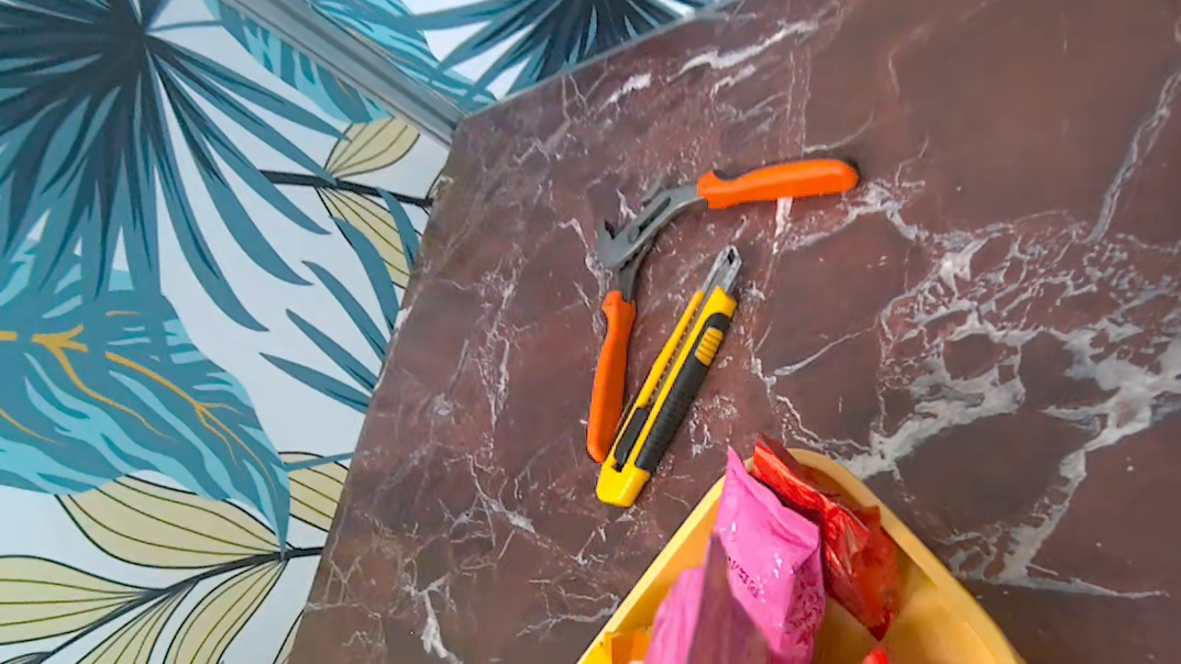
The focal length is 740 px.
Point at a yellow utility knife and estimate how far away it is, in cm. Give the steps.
Position in the image: (655, 417)
Edges: (609, 504), (740, 260)
Span in the image = √((740 - 609)² + (504 - 260)²) = 277 px
Real span ≈ 15.3 cm
Distance from the camera = focal length × real span / span in the image = 740 × 15.3 / 277 = 40.9 cm
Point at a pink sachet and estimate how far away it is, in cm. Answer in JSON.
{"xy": [773, 540], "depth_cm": 27.8}
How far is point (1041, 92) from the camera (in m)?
0.347
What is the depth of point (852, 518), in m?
0.258
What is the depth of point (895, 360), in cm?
35.8
